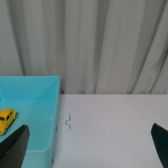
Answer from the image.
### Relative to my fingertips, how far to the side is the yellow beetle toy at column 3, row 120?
20.9 cm to the left.

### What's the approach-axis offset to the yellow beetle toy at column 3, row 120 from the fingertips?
Estimated 25.9 cm.

